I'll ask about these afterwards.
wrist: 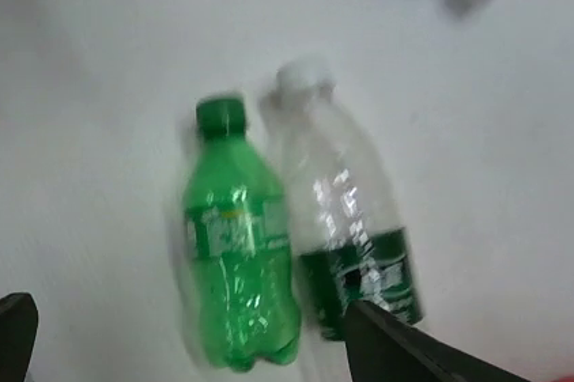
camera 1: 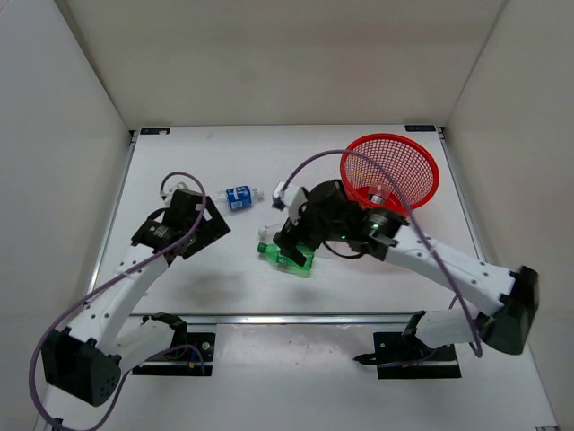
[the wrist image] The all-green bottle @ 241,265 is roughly six centimetres across.
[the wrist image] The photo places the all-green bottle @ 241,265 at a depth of thirty centimetres.
